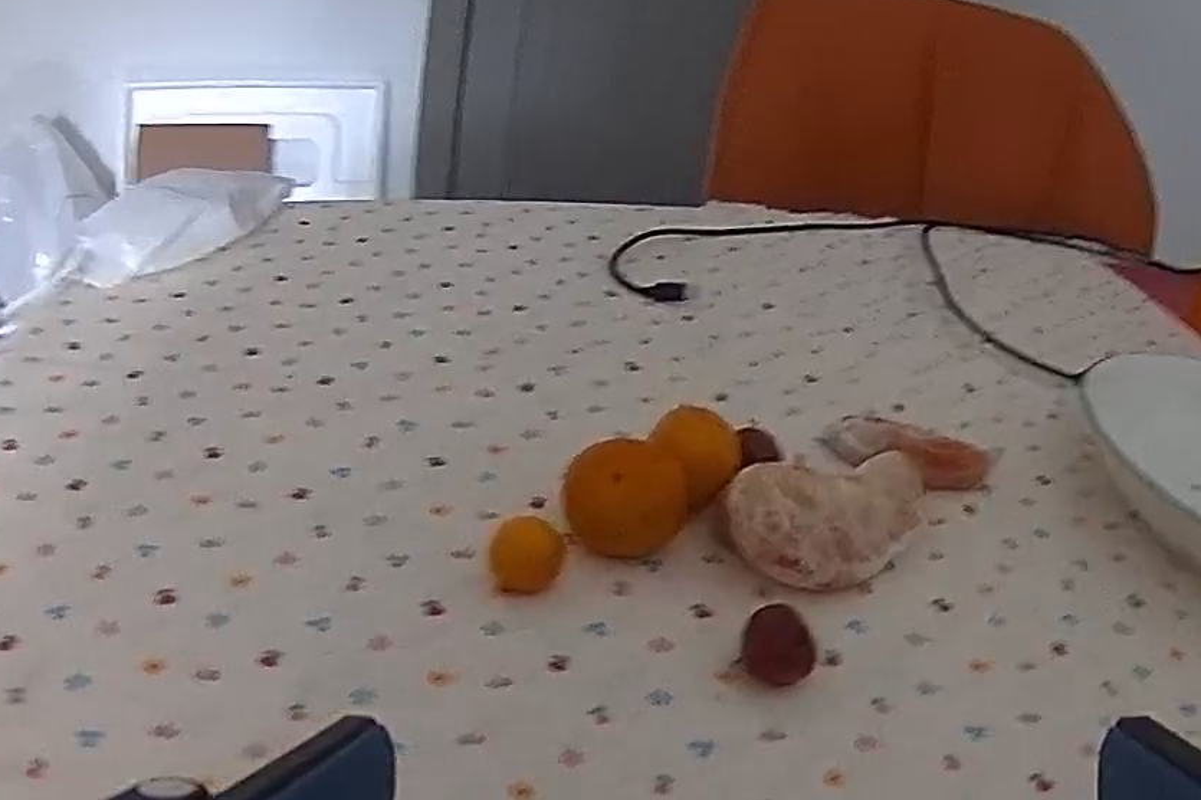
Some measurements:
What would you say the width of the small orange fruit at 624,488 is? Measure in cm.
=> approximately 4.3 cm
